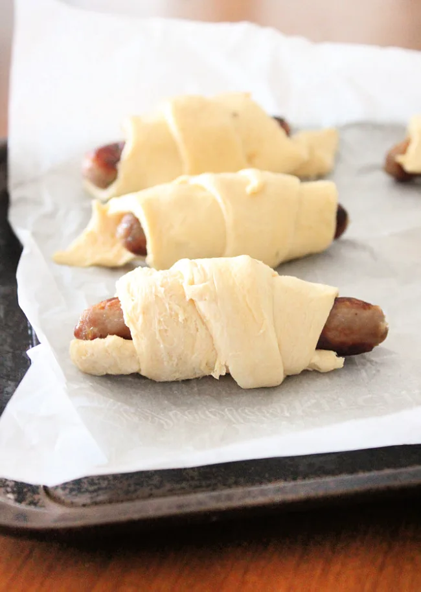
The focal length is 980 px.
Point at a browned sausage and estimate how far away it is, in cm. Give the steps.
Position in the image: (336, 331)
Endpoints: (79, 321), (385, 329)
Size in pixels = sqrt((385 - 79)^2 + (329 - 321)^2) = 306 px
Real size: about 9.9 cm
Distance = focal length * real size / size in pixels = 980 * 9.9 / 306 = 31.7 cm
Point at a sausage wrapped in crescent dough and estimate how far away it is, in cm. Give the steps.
Position in the image: (215, 221)
Endpoints: (56, 254), (335, 208)
Size in pixels = sqrt((335 - 56)^2 + (254 - 208)^2) = 283 px
Real size: about 10.9 cm
Distance = focal length * real size / size in pixels = 980 * 10.9 / 283 = 37.7 cm
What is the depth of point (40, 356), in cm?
31.7
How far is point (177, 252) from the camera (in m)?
0.370
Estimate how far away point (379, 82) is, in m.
0.501
